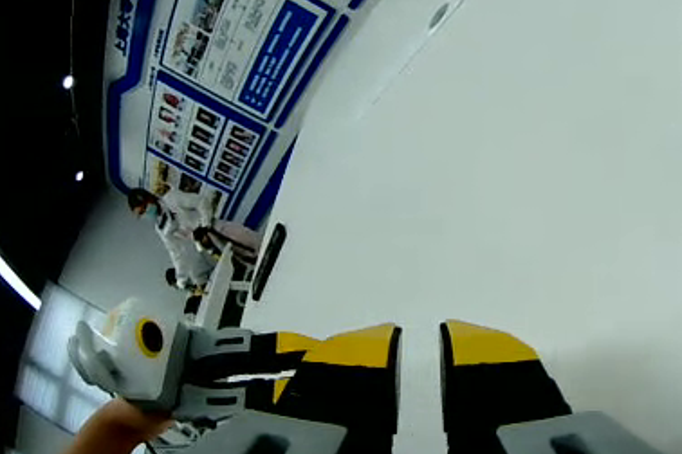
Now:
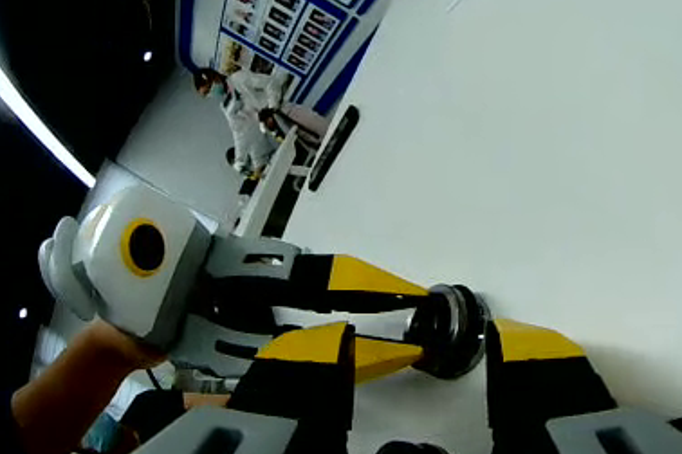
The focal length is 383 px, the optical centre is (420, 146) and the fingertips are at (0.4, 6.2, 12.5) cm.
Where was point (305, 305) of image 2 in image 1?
[262, 370]
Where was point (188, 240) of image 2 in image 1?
[175, 332]
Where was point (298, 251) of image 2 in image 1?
[252, 333]
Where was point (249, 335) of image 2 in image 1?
[231, 390]
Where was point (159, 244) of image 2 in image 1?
[159, 334]
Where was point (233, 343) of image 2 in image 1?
[220, 396]
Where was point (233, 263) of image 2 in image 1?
[208, 347]
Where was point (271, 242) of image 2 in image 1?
[232, 330]
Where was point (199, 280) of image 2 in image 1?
[186, 360]
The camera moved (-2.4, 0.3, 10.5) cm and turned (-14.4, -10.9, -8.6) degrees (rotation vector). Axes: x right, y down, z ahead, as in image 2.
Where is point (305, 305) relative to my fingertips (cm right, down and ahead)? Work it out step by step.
In image 1: (262, 370)
Lens distortion: too large to triangulate
Estimated depth ~ 17.8 cm
Right of the camera ~ -5.9 cm
Down from the camera ~ 8.1 cm
Offset = (right, down, depth) - fingertips = (-5.9, 8.1, 17.8) - (0.4, 6.2, 12.5) = (-6.3, 1.9, 5.3) cm
Between the fingers? no
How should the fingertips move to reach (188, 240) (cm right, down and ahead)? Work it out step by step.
In image 1: (175, 332)
Lens distortion: too large to triangulate
Estimated depth ~ 16.7 cm
Right of the camera ~ -12.0 cm
Down from the camera ~ 4.8 cm
Offset = (right, down, depth) - fingertips = (-12.0, 4.8, 16.7) - (0.4, 6.2, 12.5) = (-12.4, -1.4, 4.2) cm
Between the fingers? no
